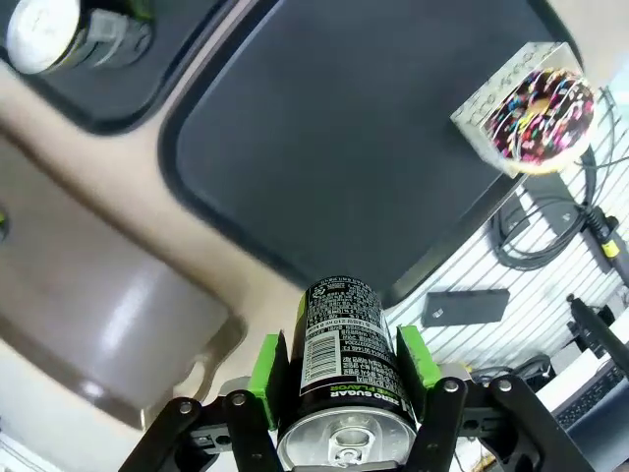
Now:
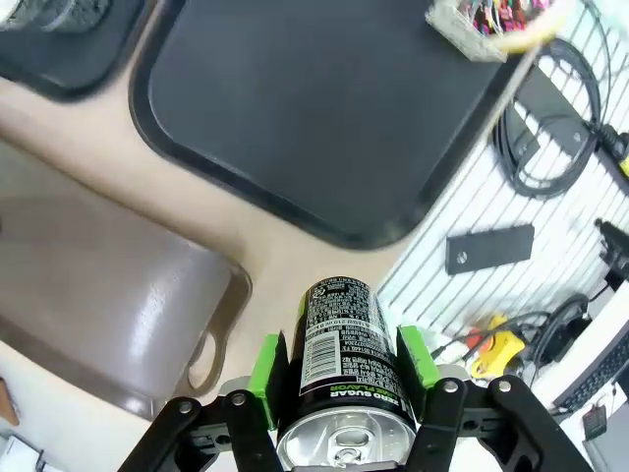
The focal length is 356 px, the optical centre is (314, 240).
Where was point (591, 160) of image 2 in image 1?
[575, 239]
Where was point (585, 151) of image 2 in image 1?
[571, 230]
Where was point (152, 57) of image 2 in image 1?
[186, 109]
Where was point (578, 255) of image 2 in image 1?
[547, 320]
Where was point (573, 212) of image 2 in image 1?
[549, 283]
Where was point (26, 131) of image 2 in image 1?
[46, 148]
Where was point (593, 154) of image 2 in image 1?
[578, 234]
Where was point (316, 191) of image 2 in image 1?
[320, 258]
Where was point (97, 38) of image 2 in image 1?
[132, 76]
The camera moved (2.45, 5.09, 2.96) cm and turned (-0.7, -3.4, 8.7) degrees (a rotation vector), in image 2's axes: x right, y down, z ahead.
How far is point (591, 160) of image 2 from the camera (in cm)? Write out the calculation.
Match in image 1: (575, 239)
Lens distortion: too large to triangulate
Depth by eye ≈ 45.2 cm
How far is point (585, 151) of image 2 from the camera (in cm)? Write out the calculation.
Match in image 1: (571, 230)
Lens distortion: too large to triangulate
Depth by eye ≈ 42.6 cm
